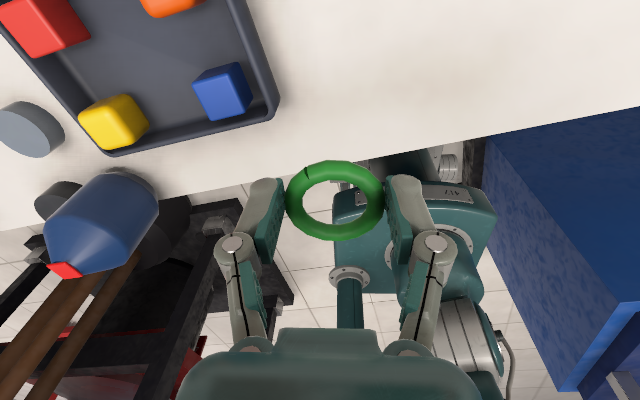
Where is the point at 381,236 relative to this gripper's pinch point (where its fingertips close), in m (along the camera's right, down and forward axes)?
(0.110, 0.067, 0.436)

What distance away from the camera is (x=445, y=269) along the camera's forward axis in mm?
89

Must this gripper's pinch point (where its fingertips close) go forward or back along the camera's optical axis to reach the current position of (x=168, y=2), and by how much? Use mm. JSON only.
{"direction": "forward", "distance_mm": 71}

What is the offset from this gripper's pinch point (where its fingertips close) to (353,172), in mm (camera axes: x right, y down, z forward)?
(7, -12, -8)

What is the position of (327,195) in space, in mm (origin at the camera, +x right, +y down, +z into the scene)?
(40, -24, 1585)

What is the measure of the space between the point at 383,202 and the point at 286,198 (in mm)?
40

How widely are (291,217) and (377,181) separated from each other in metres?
0.040

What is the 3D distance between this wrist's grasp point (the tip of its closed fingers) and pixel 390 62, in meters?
0.185

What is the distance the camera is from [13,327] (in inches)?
113.25

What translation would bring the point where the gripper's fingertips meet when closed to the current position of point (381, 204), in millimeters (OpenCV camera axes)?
(20, 0, 1)

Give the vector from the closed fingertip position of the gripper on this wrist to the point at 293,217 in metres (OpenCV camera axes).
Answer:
(-0.017, 0.006, 0.008)

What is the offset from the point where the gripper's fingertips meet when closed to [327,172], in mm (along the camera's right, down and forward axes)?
(-3, -12, -8)

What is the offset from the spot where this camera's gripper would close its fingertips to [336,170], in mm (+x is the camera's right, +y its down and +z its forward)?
(1, -13, -8)

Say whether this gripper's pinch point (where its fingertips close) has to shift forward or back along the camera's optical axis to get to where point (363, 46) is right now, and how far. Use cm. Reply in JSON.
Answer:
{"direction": "forward", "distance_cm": 12.4}

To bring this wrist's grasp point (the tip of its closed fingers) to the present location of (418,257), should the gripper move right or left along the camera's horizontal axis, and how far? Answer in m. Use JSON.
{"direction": "right", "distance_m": 0.024}

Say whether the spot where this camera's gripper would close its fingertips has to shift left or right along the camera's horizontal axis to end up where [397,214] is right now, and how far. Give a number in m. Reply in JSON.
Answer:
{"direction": "right", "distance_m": 0.021}

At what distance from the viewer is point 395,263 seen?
54.4 centimetres

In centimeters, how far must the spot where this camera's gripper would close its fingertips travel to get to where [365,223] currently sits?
1.9

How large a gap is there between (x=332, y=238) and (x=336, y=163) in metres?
0.039

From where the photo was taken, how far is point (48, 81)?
0.796 ft
